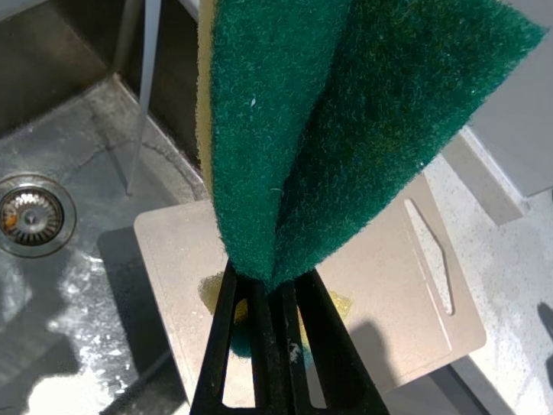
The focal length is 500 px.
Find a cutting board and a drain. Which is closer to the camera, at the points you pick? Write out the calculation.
Cutting board: at (412, 323), depth: about 56.9 cm
Drain: at (29, 209), depth: about 65.2 cm
Depths: 56.9 < 65.2
Answer: cutting board
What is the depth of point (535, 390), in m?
0.600
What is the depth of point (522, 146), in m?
0.567
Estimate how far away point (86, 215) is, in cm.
67.5
